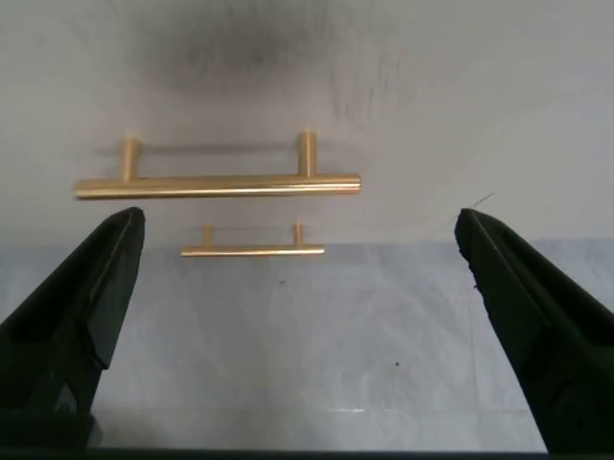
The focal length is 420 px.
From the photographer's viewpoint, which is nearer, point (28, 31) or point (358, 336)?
point (28, 31)

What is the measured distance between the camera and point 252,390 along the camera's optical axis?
0.609 meters

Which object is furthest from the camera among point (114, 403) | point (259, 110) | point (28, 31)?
point (114, 403)

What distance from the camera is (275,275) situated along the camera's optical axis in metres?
0.639

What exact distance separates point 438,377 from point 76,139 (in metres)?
0.575

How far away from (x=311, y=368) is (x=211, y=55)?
20.64 inches

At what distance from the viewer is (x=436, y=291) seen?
647 mm

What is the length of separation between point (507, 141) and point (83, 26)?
24.5cm

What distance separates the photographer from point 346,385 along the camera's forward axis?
61.8 cm

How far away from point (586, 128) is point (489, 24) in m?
0.135

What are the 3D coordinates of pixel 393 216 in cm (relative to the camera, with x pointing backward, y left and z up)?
(-43.1, -8.5, 1.3)

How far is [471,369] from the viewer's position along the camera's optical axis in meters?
0.629

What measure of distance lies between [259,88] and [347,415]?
54.3 cm

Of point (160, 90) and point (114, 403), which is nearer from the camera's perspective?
point (160, 90)

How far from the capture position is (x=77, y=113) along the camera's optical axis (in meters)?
0.206

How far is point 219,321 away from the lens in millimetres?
622

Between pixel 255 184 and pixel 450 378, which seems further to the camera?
pixel 450 378

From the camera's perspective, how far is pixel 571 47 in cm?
19.1

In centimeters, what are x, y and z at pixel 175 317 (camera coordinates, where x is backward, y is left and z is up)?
(-62.0, 19.9, -13.3)

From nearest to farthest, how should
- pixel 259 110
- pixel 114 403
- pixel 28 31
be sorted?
pixel 28 31
pixel 259 110
pixel 114 403

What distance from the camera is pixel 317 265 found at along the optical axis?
645 mm

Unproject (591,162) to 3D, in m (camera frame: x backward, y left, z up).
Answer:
(-0.320, -0.205, 0.049)

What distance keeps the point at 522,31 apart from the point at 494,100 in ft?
0.173
